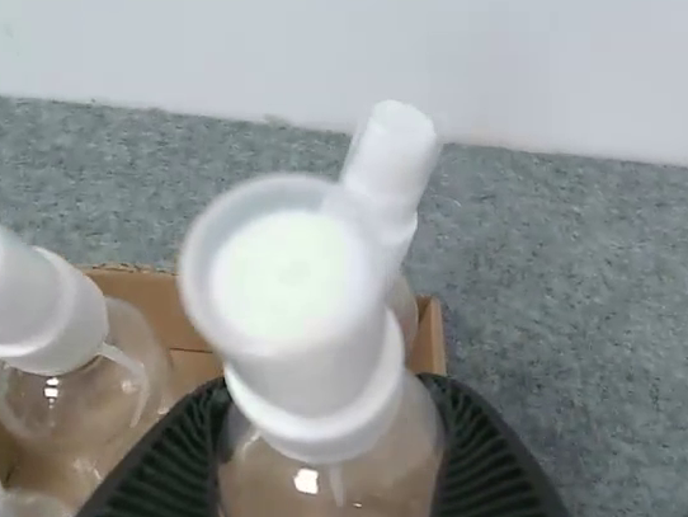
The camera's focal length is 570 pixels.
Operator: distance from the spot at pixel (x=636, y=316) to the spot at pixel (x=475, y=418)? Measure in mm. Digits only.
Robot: 200
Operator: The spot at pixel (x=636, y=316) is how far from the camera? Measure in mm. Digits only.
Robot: 271
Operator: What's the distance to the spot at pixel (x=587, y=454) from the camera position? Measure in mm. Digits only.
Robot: 228
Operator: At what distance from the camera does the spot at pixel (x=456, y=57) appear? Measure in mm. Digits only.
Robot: 301
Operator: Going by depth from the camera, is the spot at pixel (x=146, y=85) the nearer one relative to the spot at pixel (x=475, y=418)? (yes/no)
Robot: no
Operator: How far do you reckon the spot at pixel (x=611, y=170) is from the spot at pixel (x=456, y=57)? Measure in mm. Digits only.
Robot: 116
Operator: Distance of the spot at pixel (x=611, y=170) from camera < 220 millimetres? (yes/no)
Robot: no
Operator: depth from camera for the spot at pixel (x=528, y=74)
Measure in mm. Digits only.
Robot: 304
